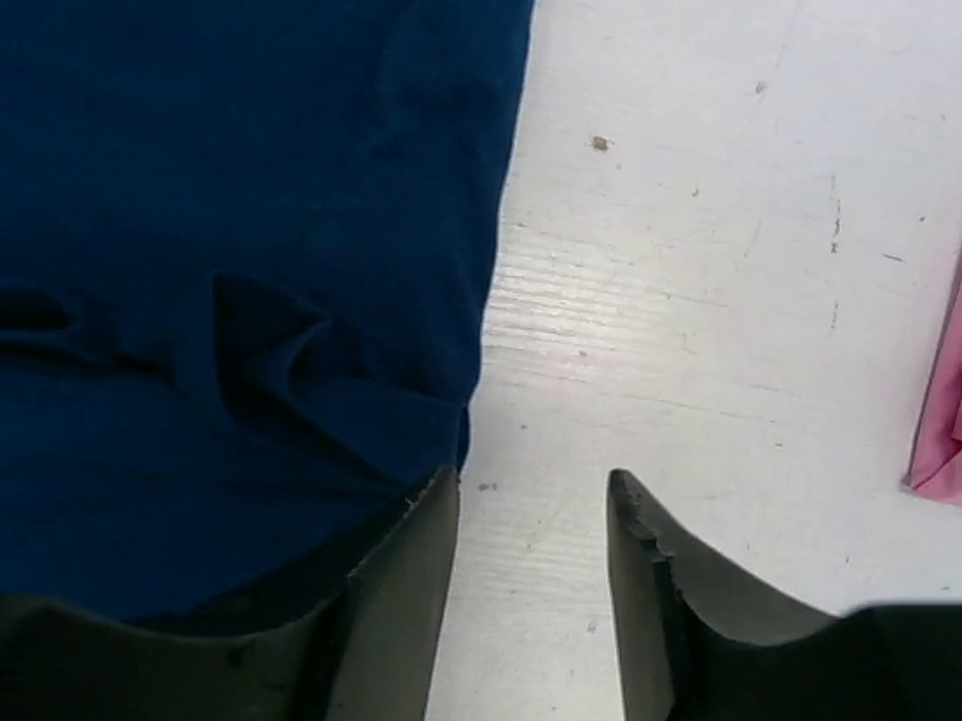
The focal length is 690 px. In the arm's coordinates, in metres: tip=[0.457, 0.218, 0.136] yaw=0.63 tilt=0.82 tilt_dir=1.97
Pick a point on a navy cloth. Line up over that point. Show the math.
Navy cloth: pixel (254, 168)
Going straight down, the gripper lands at: (469, 425)
Error right in the picture ~ -0.073 m
Error up in the picture ~ 0.089 m
Picture right, in the arm's axes = (cos(yaw), sin(yaw)) = (cos(0.63), sin(0.63)) = (0.808, 0.589)
Picture up, in the arm's axes = (-sin(yaw), cos(yaw)) = (-0.589, 0.808)
Move = error right * picture right + error up * picture up = -0.073 * (0.808, 0.589) + 0.089 * (-0.589, 0.808) = (-0.111, 0.029) m
Target = tip + move = (0.457, 0.218) + (-0.111, 0.029) = (0.346, 0.247) m
Distance to move = sqrt((-0.111)**2 + 0.029**2) = 0.115 m
Lined up before moving (within 0.02 m)? 0.115 >= 0.02, so no
